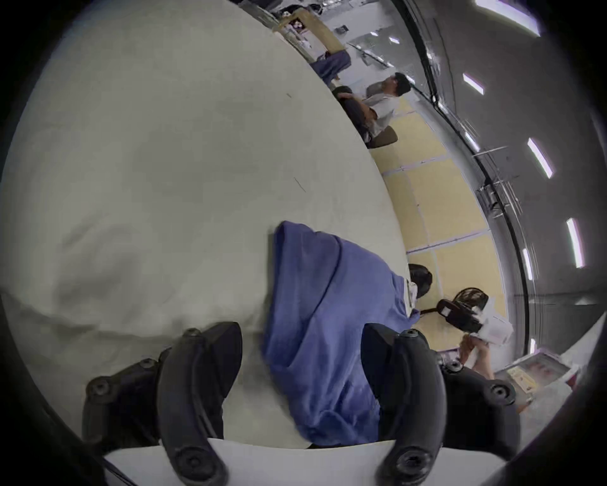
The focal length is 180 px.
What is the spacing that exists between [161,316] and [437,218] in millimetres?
2007

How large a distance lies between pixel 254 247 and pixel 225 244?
2.5 cm

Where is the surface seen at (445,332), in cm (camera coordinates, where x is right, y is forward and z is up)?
(128.6, 117.0, -80.3)

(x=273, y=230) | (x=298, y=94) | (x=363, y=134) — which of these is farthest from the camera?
(x=363, y=134)

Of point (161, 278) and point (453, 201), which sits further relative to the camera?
point (453, 201)

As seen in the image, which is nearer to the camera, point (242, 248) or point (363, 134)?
point (242, 248)

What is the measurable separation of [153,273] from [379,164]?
2409mm

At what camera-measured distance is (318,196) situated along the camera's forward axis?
0.244 meters

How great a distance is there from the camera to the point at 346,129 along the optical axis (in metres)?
0.642

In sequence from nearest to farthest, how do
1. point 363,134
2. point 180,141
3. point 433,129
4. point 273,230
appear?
point 180,141 < point 273,230 < point 363,134 < point 433,129

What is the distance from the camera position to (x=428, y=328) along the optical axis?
1272 millimetres

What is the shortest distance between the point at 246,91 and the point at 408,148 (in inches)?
93.31

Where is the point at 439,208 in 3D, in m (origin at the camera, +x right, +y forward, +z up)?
(1.382, 1.474, 0.366)

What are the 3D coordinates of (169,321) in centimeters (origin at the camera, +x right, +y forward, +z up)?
(-6.9, 7.0, -4.0)

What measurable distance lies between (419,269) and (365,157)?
100.7 cm

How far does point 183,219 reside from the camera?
0.297ft

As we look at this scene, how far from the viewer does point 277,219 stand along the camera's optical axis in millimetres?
162

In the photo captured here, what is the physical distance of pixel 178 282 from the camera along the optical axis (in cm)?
8.0

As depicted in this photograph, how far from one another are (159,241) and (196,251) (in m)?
0.023

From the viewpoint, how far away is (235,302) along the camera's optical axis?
10.6cm

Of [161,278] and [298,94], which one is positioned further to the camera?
[298,94]

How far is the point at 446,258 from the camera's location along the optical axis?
134.3 cm

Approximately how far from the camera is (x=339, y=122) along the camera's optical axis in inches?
22.75
